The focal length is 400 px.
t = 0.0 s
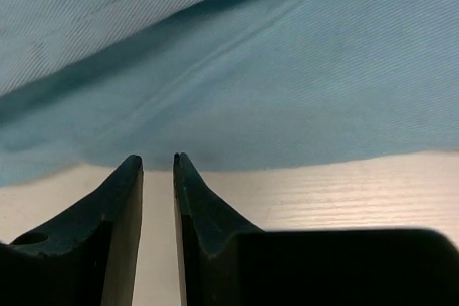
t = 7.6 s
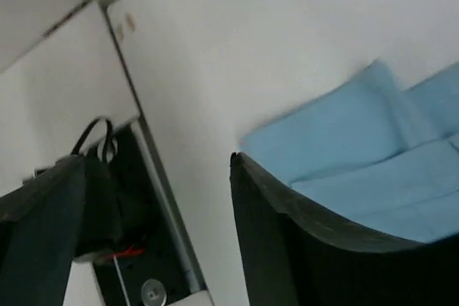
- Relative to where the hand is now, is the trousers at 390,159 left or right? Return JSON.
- {"estimate": "right"}
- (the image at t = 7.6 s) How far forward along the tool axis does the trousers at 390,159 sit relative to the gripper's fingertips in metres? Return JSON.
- {"estimate_m": 0.101}
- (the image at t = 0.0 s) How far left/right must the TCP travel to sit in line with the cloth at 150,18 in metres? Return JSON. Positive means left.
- {"left_m": 0.004}
